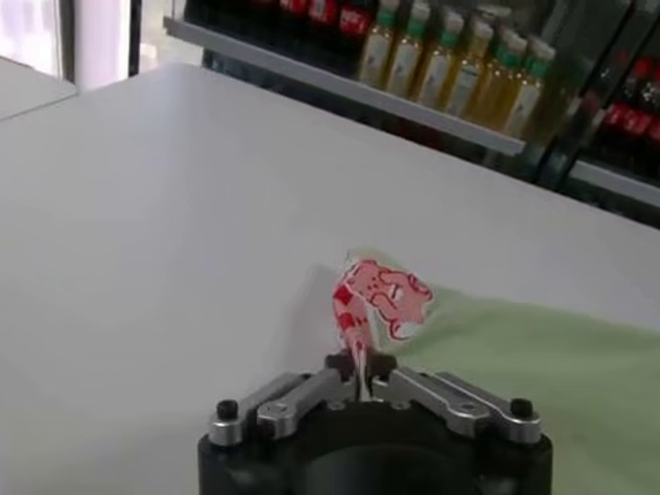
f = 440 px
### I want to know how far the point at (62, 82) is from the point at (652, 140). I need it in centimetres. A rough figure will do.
About 117 cm, straight-line.

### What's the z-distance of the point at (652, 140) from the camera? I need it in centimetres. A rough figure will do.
Its depth is about 101 cm.

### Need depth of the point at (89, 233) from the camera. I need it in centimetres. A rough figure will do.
Estimated at 25 cm.

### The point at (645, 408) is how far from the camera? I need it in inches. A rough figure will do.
Roughly 10 in from the viewpoint.

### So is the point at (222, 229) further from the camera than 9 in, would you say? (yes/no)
Yes.

